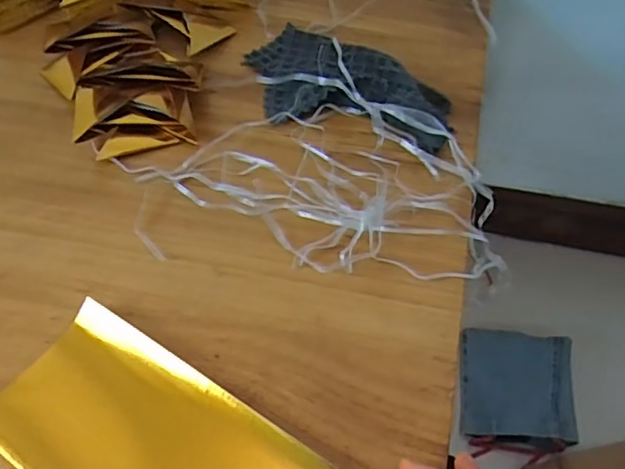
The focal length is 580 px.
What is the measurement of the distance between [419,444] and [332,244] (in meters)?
0.156

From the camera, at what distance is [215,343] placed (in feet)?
1.323

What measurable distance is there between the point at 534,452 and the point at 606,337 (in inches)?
9.46

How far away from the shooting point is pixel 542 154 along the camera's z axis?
0.904 m

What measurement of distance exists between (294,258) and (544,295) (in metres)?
0.659

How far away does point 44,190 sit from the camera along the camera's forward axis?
1.610 feet

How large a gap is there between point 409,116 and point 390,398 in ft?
0.785

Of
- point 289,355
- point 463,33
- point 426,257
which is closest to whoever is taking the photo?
point 289,355

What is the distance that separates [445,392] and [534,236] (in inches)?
26.82

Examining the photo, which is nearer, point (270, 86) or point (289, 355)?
point (289, 355)

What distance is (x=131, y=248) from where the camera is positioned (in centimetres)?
45.3

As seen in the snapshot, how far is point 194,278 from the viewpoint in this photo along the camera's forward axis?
43.5 cm

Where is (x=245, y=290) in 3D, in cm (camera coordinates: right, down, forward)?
(-4.9, 4.1, 42.7)

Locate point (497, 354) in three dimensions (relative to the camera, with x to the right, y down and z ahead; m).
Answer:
(0.272, 0.176, 0.854)

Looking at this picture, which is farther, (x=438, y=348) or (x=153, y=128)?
(x=153, y=128)

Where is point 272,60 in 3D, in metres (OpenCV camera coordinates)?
(-0.039, -0.171, 0.572)

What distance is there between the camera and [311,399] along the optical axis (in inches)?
14.93

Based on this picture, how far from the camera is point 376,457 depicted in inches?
14.04

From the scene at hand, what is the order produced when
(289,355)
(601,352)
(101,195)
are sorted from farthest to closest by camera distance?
1. (601,352)
2. (101,195)
3. (289,355)

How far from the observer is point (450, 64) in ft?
1.921

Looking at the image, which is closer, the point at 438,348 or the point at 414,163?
the point at 438,348

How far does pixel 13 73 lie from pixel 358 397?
461 mm

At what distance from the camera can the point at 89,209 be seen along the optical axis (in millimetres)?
480
